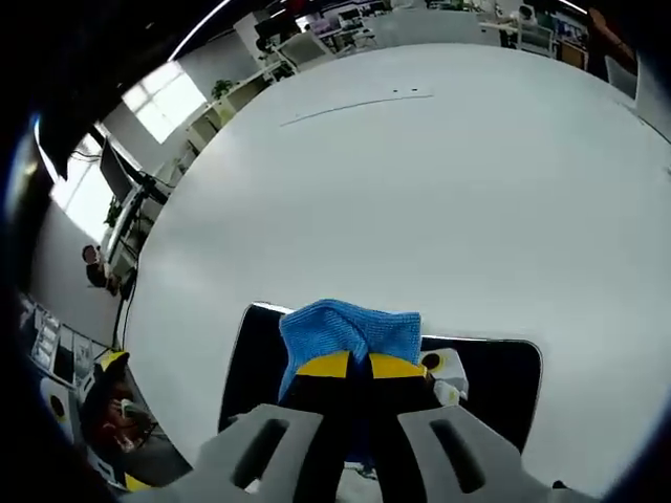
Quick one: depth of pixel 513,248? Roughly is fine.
129 mm
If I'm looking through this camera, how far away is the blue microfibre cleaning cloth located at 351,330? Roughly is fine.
109 mm
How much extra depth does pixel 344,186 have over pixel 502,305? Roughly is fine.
102 mm
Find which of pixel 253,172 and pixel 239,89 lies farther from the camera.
Pixel 239,89
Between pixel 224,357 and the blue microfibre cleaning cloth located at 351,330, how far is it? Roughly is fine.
148 mm
